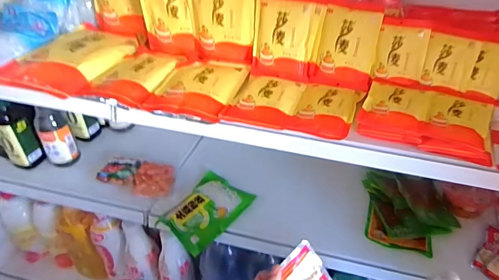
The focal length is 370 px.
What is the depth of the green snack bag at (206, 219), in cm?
83.4
